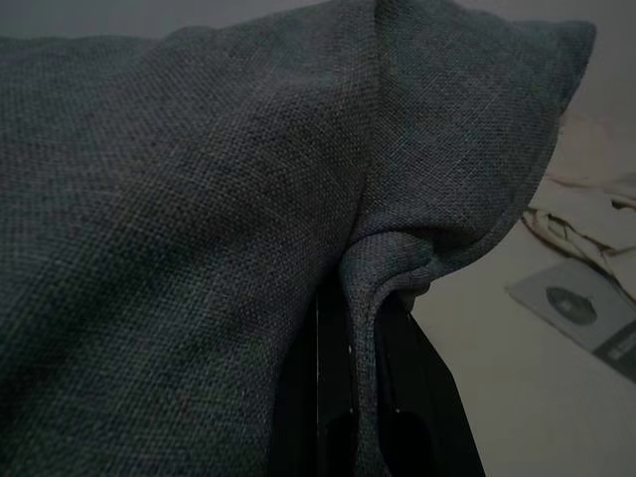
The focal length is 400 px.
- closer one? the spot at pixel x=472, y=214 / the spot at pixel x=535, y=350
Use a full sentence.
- Of the two, the spot at pixel x=472, y=214 and the spot at pixel x=535, y=350, the one nearest the camera is the spot at pixel x=472, y=214.
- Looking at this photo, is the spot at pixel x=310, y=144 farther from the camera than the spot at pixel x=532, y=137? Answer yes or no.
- No.
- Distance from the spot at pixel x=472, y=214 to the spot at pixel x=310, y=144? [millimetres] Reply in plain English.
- Straight-line distance, the spot at pixel x=310, y=144 to the spot at pixel x=472, y=214: 42 mm.
